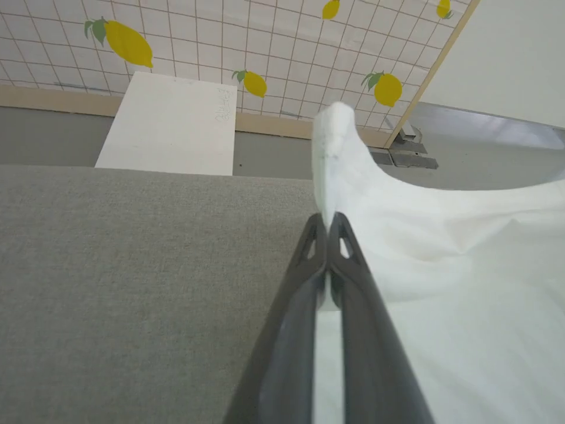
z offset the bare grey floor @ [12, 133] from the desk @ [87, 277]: 19in
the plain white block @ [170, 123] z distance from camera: 23in
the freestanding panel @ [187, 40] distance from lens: 24in
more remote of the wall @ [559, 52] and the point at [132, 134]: the wall @ [559, 52]
